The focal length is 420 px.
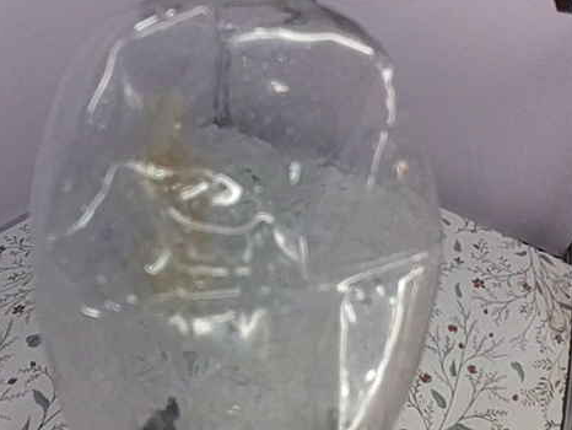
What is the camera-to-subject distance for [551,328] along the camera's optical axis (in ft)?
1.435

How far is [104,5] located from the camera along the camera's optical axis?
1.766ft

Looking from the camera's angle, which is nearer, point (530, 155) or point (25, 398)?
point (25, 398)

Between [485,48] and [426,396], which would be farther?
[485,48]

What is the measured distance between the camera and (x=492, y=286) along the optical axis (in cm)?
49.6

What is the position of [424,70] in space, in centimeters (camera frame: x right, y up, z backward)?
(21.7, 22.2, -60.2)

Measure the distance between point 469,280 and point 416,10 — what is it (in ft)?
1.299

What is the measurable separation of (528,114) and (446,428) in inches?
18.34

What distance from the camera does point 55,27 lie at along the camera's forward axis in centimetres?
48.3

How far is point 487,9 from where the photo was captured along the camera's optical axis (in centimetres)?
51.3

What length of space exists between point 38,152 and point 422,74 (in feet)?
1.951

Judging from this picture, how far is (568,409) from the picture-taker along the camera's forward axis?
0.340 meters

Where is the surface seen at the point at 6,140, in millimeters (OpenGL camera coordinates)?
(-384, 105, -482)

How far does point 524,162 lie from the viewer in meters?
0.591

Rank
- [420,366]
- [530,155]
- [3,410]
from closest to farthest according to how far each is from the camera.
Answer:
[3,410]
[420,366]
[530,155]

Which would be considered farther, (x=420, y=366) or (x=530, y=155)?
(x=530, y=155)

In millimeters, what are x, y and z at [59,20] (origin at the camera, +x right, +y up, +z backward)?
(-312, 277, -483)

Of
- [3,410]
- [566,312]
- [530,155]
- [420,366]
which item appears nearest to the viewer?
[3,410]

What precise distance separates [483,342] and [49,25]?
679mm

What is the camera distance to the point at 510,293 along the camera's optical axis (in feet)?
1.602

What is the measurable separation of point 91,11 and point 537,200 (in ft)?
2.479

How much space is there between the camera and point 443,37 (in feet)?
1.851

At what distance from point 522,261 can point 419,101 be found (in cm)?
29.1
